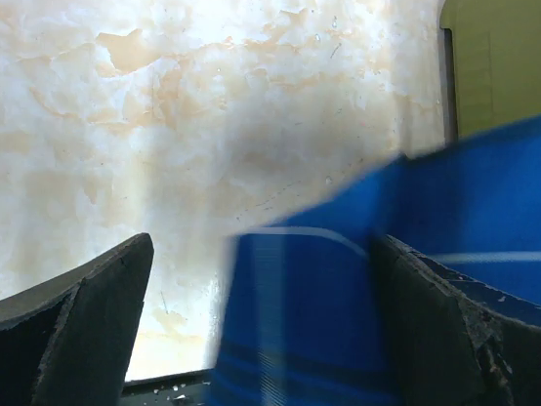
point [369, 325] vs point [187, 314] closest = Point [369, 325].
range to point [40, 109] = 9.6 in.
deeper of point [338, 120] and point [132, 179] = Point [338, 120].
